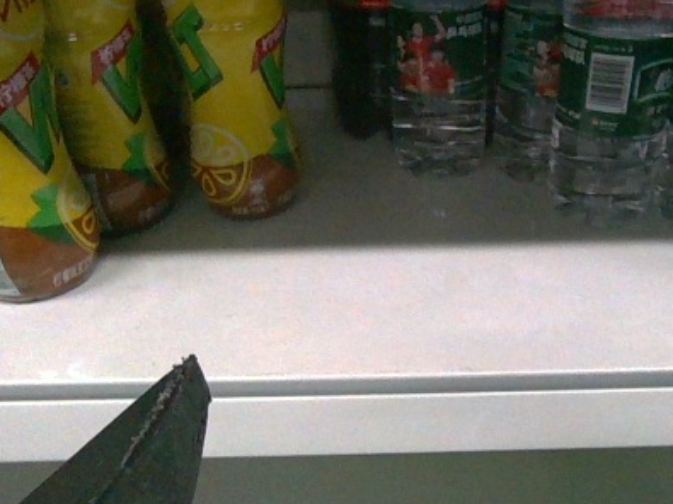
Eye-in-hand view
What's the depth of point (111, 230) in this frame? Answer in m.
0.419 metres

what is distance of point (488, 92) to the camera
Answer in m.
0.455 metres

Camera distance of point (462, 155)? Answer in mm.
465 millimetres

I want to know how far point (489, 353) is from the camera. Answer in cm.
31.7 centimetres

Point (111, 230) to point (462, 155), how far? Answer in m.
0.227 metres

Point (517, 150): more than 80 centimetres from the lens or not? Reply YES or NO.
NO

